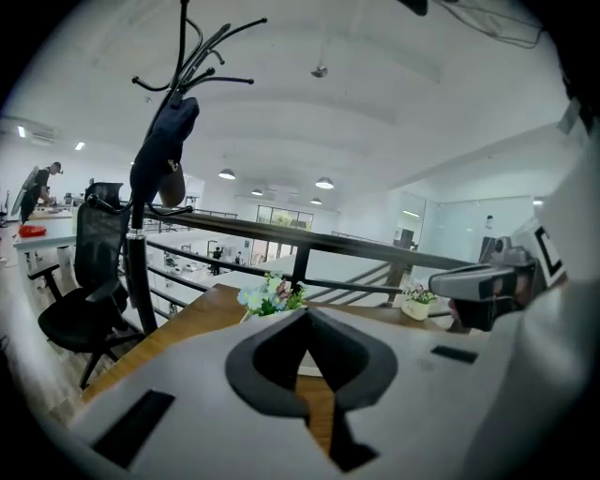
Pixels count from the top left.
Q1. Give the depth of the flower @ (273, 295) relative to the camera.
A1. 285 millimetres.

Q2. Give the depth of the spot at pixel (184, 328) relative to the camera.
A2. 274 millimetres.

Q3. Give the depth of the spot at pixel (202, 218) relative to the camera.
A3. 614 millimetres.

